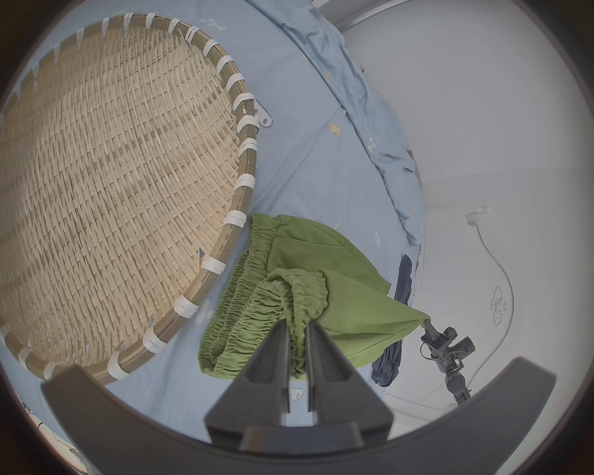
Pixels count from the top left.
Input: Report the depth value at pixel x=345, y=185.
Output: It's 12.5 inches away.
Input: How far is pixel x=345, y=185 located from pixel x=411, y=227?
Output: About 21.6 inches apart.
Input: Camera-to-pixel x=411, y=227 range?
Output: Estimated at 25.7 inches.
